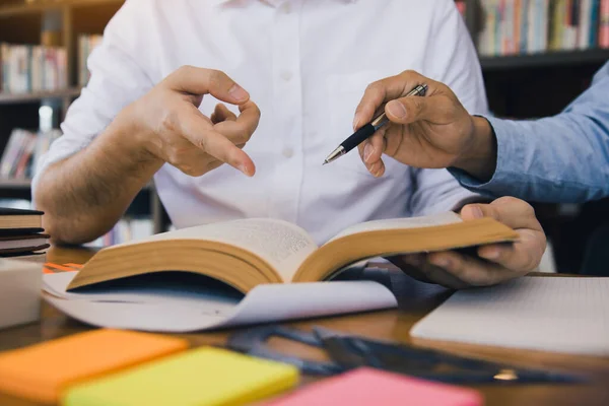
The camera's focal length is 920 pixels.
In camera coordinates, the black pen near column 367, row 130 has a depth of 0.836 m.
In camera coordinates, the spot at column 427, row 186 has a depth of 1.128 m.
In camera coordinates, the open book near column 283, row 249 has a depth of 0.728 m.
